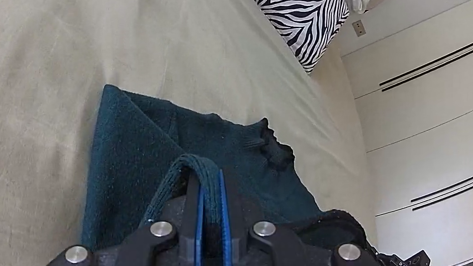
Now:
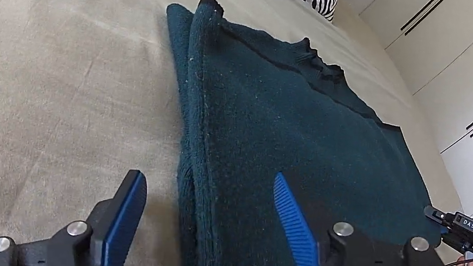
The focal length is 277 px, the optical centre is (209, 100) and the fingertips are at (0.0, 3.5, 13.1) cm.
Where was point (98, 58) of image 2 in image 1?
[0, 178]
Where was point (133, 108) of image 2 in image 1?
[31, 236]
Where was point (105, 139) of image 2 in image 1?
out of view
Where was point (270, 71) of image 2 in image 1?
[205, 167]
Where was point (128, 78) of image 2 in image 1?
[30, 202]
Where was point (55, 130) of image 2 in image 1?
out of view
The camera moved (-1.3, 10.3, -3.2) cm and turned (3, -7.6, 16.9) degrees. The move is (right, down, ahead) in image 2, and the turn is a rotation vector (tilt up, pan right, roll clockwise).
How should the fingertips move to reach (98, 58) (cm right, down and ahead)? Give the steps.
Same point in image 1: (0, 178)
Lens distortion: too large to triangulate
Depth by eye ≈ 15.7 cm
Right of the camera ≈ -6.7 cm
Down from the camera ≈ -2.6 cm
From the fingertips = (right, down, depth) − fingertips = (-6.7, -2.6, 15.7) − (0.0, 3.5, 13.1) = (-6.7, -6.1, 2.6) cm
Between the fingers? no
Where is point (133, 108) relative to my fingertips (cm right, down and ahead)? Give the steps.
Same point in image 1: (31, 236)
Lens distortion: too large to triangulate
Depth by eye ≈ 15.4 cm
Right of the camera = (x − centre x) × depth ÷ focal length = (133 − 209) × 15.4 ÷ 277 = -4.2 cm
Down from the camera = (y − centre y) × depth ÷ focal length = (108 − 100) × 15.4 ÷ 277 = 0.4 cm
From the fingertips = (right, down, depth) − fingertips = (-4.2, 0.4, 15.4) − (0.0, 3.5, 13.1) = (-4.2, -3.1, 2.3) cm
Between the fingers? no
